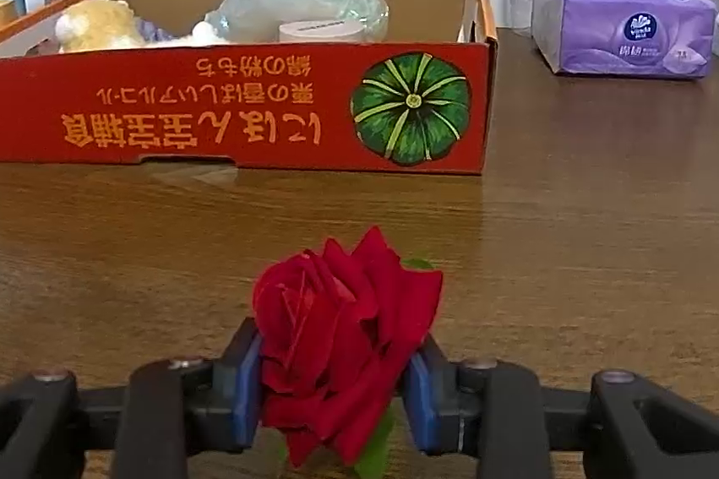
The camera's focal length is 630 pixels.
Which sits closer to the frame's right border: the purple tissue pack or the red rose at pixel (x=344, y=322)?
the purple tissue pack

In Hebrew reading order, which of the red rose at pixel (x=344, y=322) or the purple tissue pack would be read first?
the purple tissue pack

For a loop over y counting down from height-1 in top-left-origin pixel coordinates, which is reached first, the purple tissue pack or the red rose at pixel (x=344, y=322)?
the red rose

